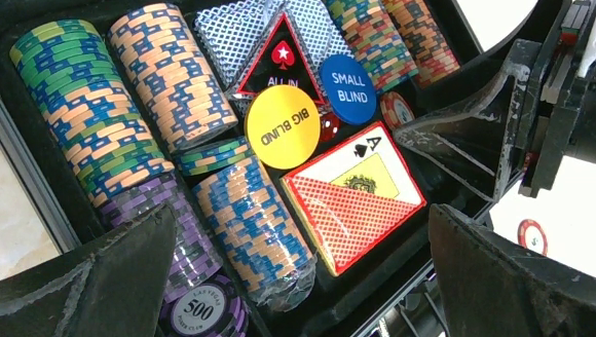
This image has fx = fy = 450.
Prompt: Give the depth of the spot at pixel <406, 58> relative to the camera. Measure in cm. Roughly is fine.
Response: 30 centimeters

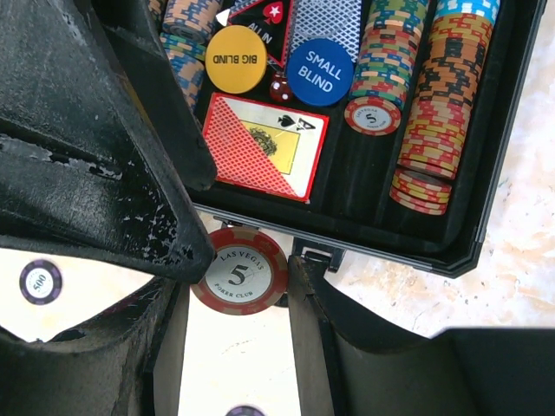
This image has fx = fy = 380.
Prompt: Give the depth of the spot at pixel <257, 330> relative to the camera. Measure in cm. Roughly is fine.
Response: 31 centimeters

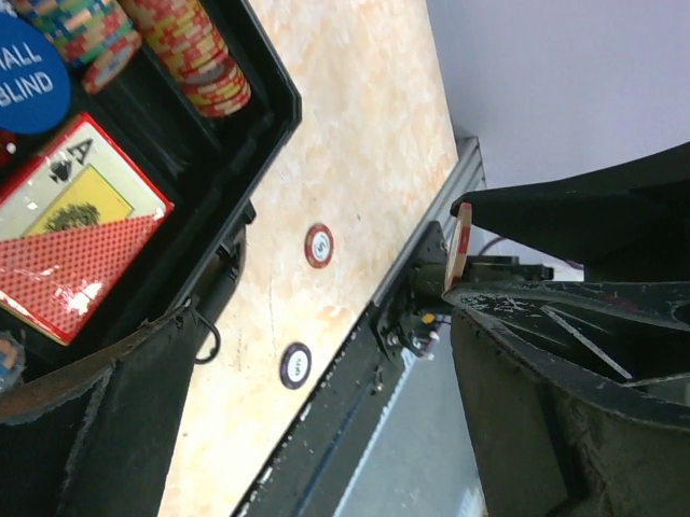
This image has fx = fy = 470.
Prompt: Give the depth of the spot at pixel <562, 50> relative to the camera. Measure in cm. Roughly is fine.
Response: 62 centimeters

